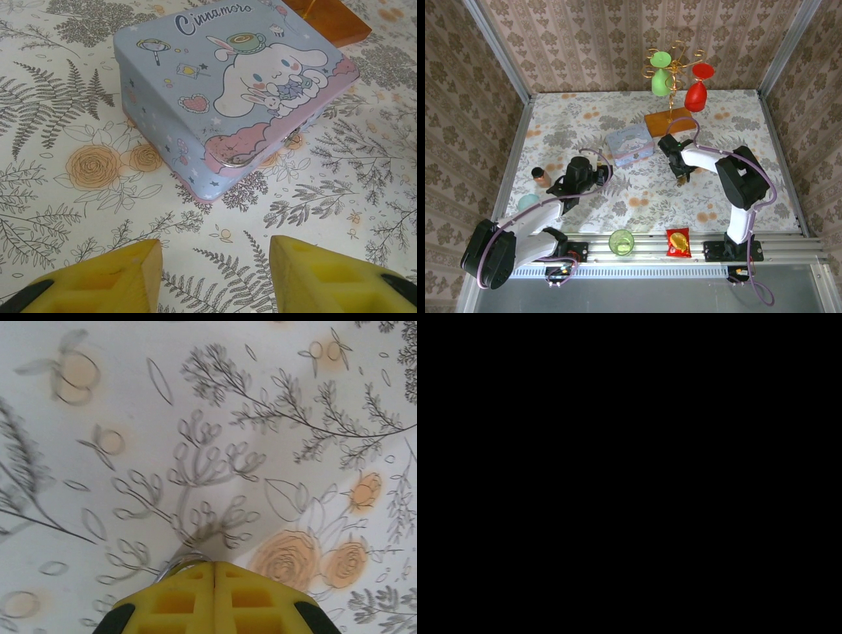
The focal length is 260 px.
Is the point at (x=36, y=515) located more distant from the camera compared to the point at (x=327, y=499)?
No.
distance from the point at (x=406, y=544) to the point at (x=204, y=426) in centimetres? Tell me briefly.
Close to 14.3 cm.
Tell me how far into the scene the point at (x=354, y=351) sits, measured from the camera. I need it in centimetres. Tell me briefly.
Roughly 10.2 cm from the viewpoint.
